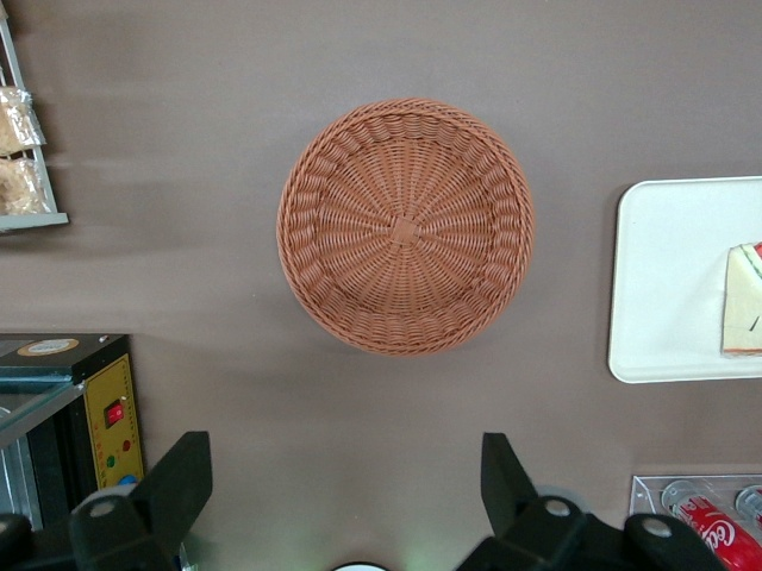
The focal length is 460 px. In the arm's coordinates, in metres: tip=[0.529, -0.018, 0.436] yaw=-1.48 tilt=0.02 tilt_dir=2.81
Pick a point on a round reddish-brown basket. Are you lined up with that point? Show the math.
Round reddish-brown basket: pixel (406, 214)
Going straight down, the gripper lands at: (375, 270)
Gap right in the image ≈ 0.038 m
Gap up in the image ≈ 0.069 m
Image right, in the arm's axes = (cos(yaw), sin(yaw)) = (cos(-1.48), sin(-1.48)) = (0.091, -0.996)
Image up, in the arm's axes = (-sin(yaw), cos(yaw)) = (0.996, 0.091)
Move = gap right · image right + gap up · image up = 0.038 · (0.091, -0.996) + 0.069 · (0.996, 0.091) = (0.072, -0.032) m
Goal = tip + move = (0.529, -0.018) + (0.072, -0.032) = (0.601, -0.050) m
Length of the move = √(0.072² + (-0.032)²) = 0.079 m
Lined up (within 0.02 m)? 0.079 ≥ 0.02, so no
